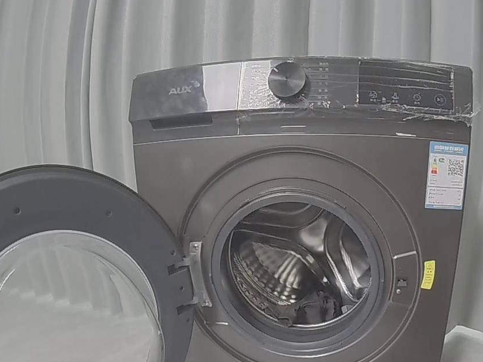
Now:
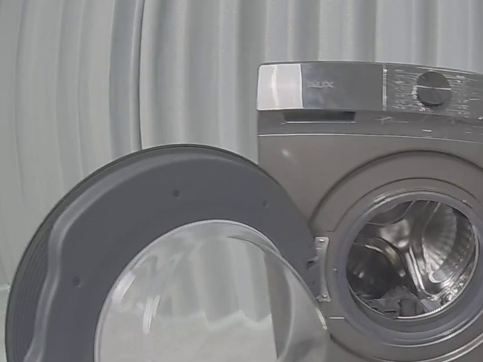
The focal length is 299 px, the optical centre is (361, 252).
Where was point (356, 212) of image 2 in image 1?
[223, 216]
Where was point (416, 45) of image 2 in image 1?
[345, 38]
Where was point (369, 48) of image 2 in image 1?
[299, 44]
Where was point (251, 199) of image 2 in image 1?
[93, 208]
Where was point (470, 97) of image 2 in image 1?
[332, 85]
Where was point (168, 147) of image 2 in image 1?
[18, 169]
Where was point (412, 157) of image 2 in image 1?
[274, 157]
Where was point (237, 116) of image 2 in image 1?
hidden
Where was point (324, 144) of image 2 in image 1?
[188, 149]
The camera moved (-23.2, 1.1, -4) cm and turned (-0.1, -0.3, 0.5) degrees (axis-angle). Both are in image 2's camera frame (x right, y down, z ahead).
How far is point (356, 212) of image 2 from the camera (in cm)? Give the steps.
Same point in image 1: (223, 216)
Lens distortion: too large to triangulate
Estimated depth ≈ 54.3 cm
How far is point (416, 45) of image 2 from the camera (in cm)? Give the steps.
Same point in image 1: (345, 38)
Lens distortion: too large to triangulate
Estimated depth ≈ 85.3 cm
